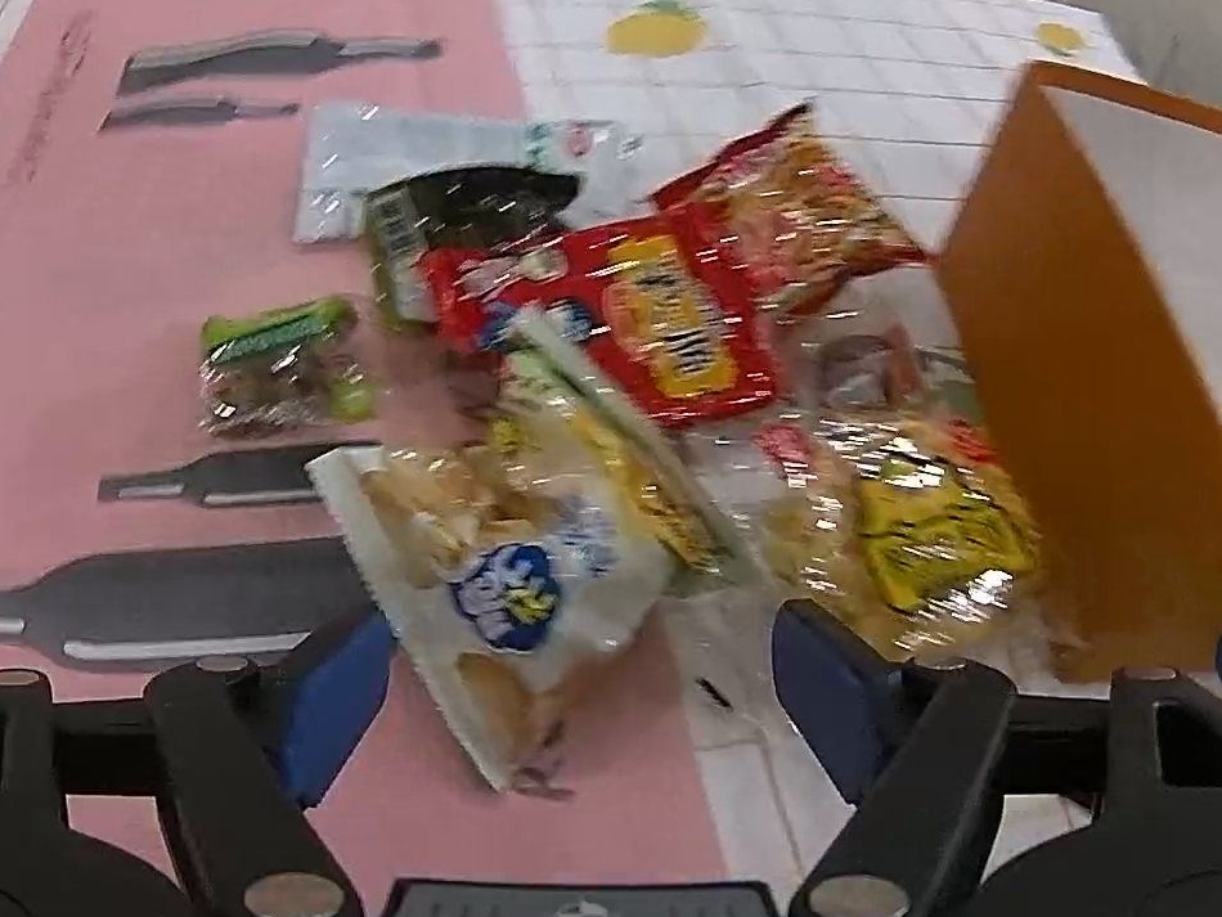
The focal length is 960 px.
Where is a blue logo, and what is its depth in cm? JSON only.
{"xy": [506, 602], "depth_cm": 24.3}
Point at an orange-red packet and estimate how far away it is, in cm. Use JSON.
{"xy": [789, 210], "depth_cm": 36.9}
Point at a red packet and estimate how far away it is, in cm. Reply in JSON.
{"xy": [641, 319], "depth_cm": 33.8}
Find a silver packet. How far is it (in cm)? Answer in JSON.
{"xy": [435, 152], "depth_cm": 38.7}
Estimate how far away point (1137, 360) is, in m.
0.263
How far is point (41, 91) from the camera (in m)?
0.430
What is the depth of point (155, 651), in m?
0.264
